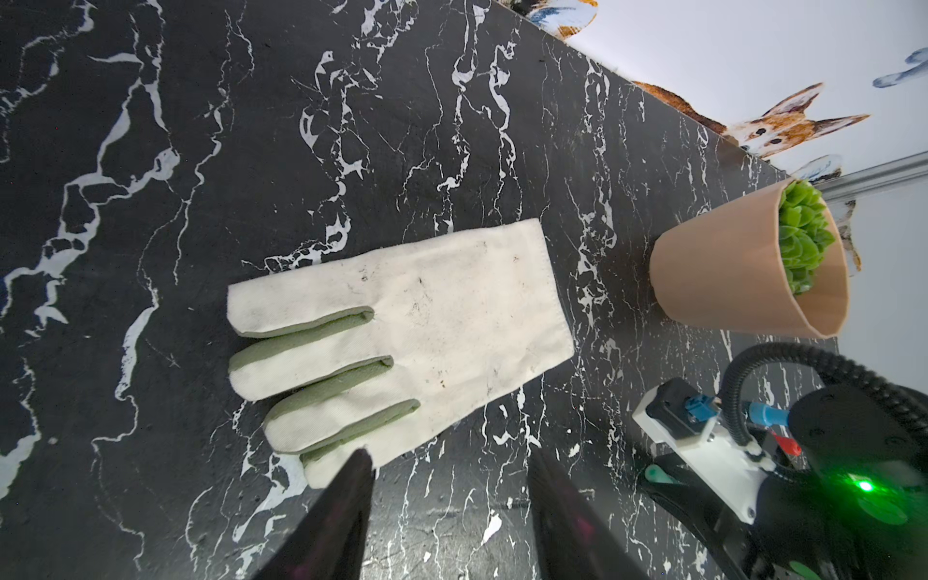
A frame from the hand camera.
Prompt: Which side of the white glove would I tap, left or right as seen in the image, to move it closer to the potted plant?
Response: left

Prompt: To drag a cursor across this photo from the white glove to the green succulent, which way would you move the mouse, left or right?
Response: right

